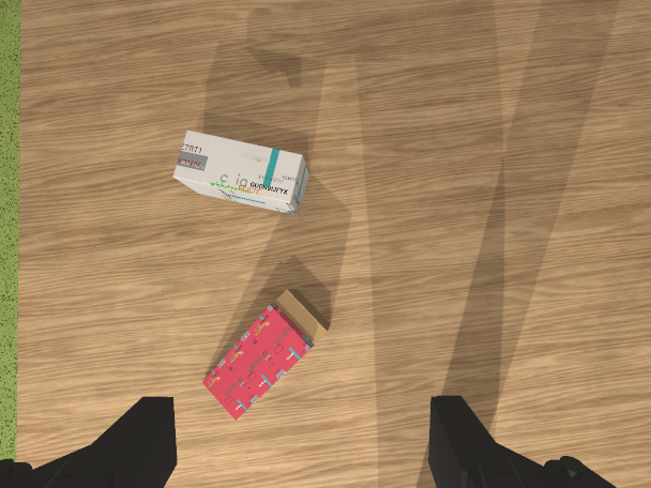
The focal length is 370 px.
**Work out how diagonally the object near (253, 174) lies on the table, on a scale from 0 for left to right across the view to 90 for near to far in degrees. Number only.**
13

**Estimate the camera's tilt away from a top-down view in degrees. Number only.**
8

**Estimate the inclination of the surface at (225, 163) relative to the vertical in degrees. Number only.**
90

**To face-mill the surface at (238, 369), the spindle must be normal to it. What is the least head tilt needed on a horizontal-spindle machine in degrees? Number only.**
58

